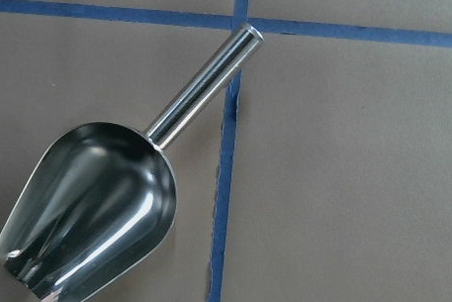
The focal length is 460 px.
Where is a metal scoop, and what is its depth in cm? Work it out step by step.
Location: (95, 208)
Endpoints: (18, 281), (261, 38)
Size in pixels = √((261 - 18)² + (281 - 38)²) = 344 px
Actual size ≈ 23.6 cm
Depth = focal length × actual size / size in pixels = 460 × 23.6 / 344 = 31.6 cm
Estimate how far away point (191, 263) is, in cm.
33.9
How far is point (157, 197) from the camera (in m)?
0.311
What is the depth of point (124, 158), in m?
0.309
